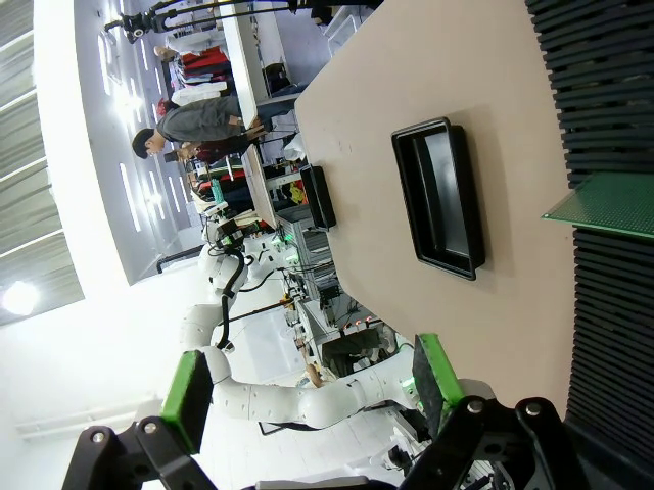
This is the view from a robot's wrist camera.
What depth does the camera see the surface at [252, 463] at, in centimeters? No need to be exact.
Approx. 298 centimeters.

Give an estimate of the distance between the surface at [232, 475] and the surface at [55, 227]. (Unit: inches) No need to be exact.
Approx. 129 inches.

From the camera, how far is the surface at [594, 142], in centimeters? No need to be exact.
Approx. 21 centimeters.

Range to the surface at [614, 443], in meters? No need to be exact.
Approx. 0.23 meters.

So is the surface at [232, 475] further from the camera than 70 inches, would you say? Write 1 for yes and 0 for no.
1

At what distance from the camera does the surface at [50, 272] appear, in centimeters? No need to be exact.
Approx. 348 centimeters.

